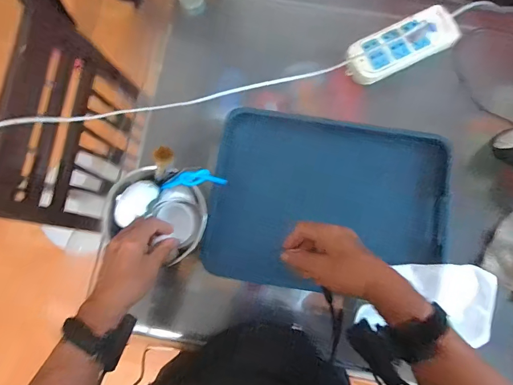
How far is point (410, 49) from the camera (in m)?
0.633
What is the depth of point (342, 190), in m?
0.619
